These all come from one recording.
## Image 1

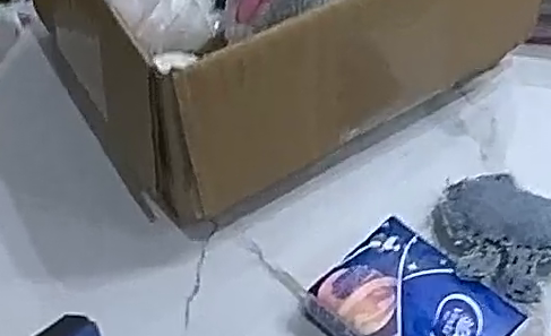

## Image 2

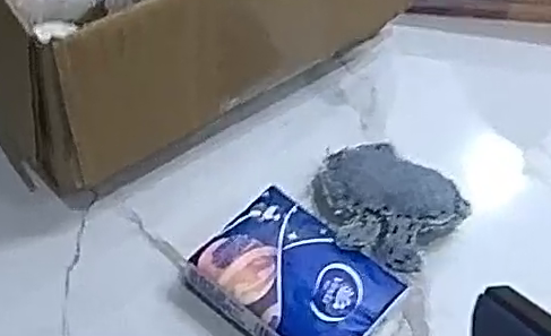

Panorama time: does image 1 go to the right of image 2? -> no
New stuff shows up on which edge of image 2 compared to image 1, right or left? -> right
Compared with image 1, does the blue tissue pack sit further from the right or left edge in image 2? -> right
